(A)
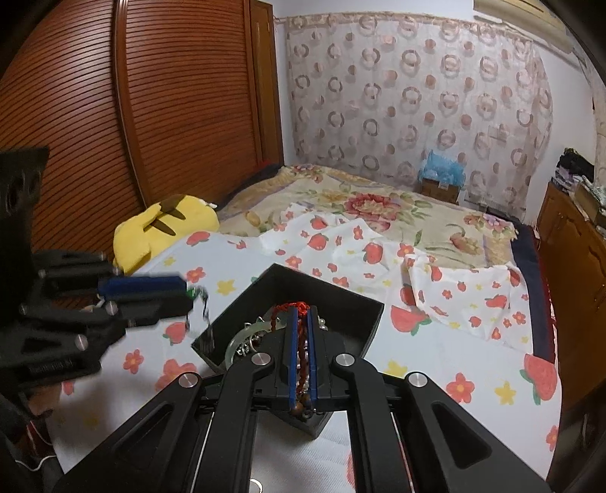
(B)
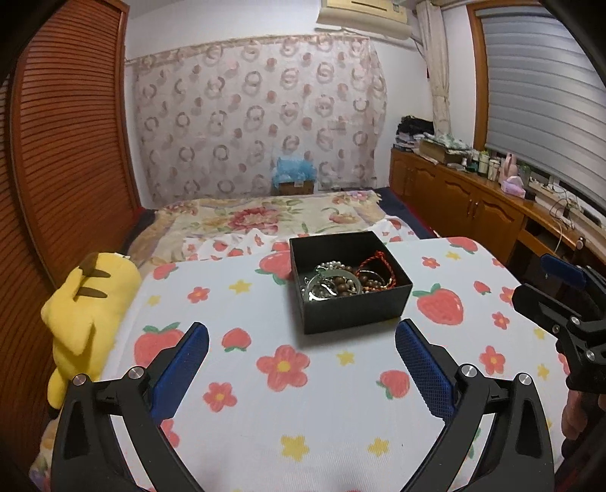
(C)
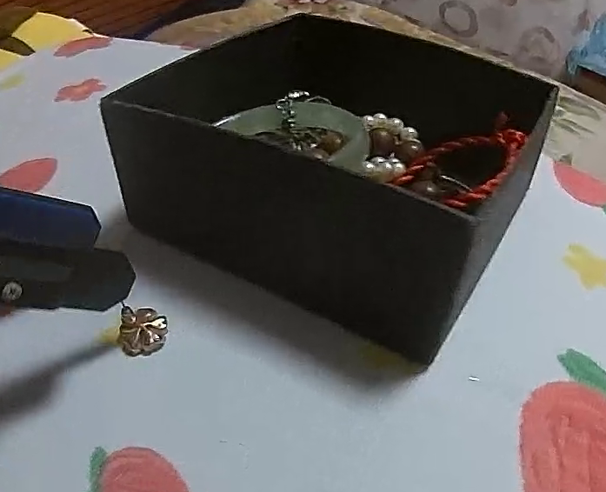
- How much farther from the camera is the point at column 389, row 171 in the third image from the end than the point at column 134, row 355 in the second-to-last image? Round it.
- 1.58 m
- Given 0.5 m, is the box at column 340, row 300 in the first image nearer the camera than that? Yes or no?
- Yes
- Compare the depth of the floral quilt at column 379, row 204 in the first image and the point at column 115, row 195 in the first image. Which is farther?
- The floral quilt at column 379, row 204 in the first image
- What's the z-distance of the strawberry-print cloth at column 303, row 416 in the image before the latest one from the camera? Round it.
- 0.18 m
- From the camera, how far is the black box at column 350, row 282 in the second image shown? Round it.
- 0.31 m
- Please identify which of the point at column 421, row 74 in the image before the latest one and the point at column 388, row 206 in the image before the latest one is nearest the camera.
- The point at column 388, row 206 in the image before the latest one
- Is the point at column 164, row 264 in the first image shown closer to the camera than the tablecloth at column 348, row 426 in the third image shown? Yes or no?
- No
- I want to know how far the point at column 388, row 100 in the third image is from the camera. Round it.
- 0.25 m
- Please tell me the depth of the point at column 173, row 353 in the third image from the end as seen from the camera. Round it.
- 0.23 m
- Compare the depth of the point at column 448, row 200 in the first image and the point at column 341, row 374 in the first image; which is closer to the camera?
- The point at column 341, row 374 in the first image
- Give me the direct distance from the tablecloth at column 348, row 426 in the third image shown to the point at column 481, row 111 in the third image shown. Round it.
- 0.15 m
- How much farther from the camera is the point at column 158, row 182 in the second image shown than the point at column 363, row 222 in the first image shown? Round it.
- 0.96 m
